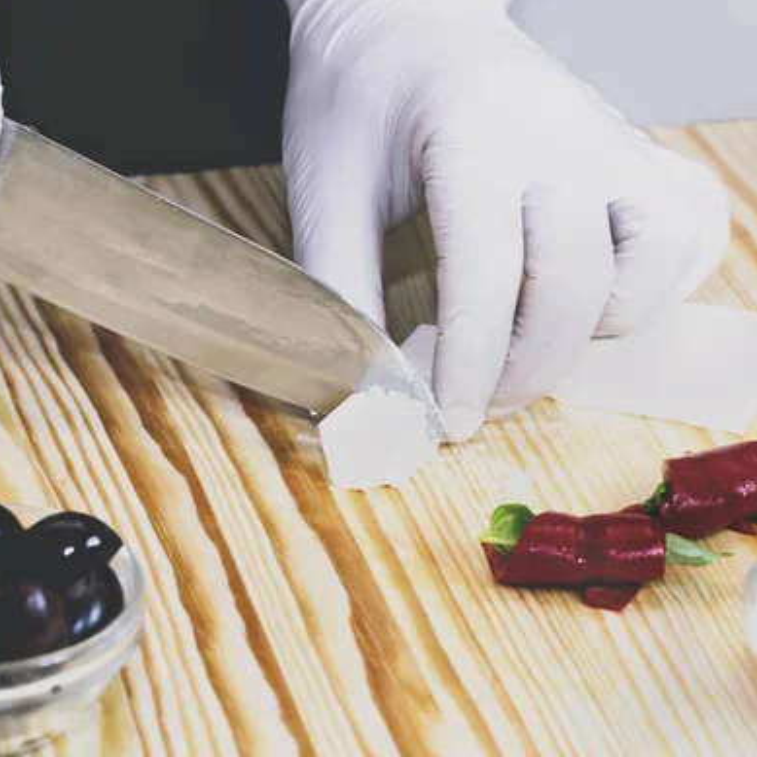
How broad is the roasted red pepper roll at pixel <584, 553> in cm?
2.4cm
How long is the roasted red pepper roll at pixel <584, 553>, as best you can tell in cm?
6.6cm end to end.
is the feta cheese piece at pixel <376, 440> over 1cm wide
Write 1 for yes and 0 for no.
1
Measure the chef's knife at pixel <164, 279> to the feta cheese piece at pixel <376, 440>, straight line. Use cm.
Somewhere around 7.9cm.
